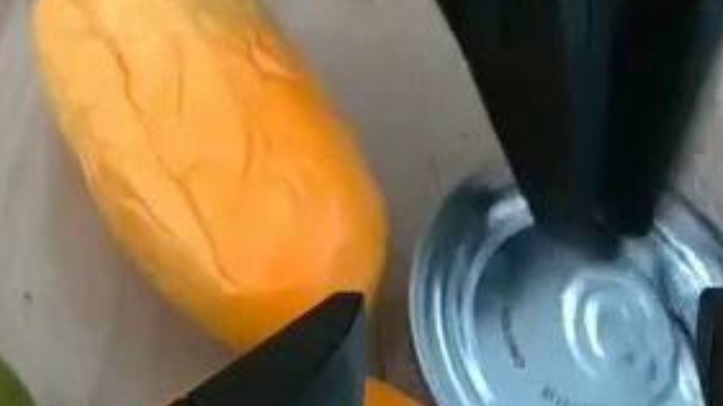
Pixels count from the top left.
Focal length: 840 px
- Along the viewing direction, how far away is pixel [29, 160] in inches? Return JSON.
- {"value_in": 7.9}
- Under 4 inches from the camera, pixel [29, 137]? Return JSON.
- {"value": false}
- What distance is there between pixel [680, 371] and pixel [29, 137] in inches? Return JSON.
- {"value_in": 6.1}
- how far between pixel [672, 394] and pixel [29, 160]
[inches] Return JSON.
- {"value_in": 6.0}
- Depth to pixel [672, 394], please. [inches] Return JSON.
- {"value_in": 6.4}
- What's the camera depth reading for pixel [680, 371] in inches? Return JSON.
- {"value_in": 6.5}
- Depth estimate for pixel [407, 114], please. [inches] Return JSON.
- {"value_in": 9.1}
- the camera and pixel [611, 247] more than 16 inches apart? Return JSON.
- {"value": false}
